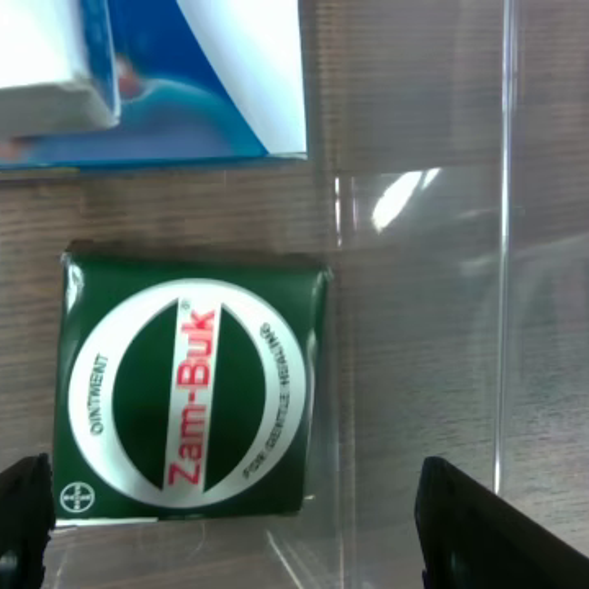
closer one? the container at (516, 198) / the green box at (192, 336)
The green box is closer.
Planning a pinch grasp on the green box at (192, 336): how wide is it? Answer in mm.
Maybe 59 millimeters.
